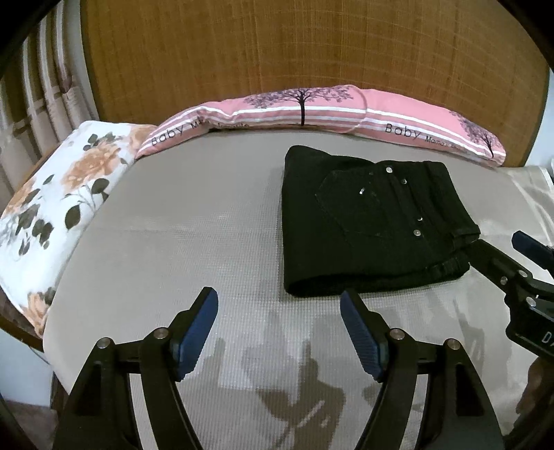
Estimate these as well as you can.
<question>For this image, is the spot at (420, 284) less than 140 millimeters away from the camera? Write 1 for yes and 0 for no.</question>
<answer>0</answer>
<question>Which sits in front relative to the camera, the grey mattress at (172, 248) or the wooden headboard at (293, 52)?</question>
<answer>the grey mattress</answer>
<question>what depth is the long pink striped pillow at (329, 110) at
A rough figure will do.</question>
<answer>389 millimeters</answer>
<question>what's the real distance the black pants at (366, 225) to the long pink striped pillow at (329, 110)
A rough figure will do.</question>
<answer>298 millimeters</answer>
